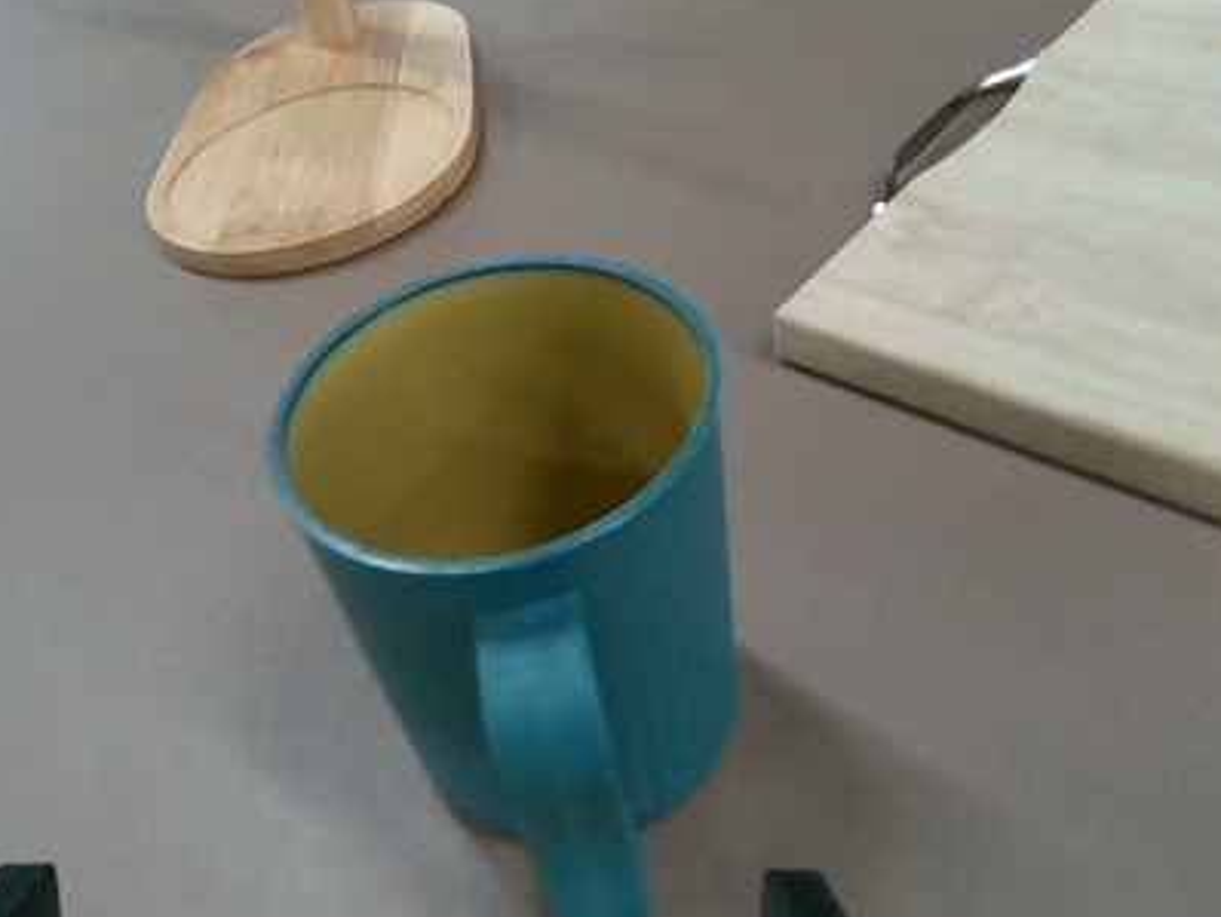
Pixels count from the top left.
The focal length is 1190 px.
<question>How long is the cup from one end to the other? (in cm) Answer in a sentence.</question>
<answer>Along its longest axis, the cup measures 12.0 cm.</answer>
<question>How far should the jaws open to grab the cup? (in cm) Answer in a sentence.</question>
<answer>The breadth of the cup is about 7.1 cm.</answer>
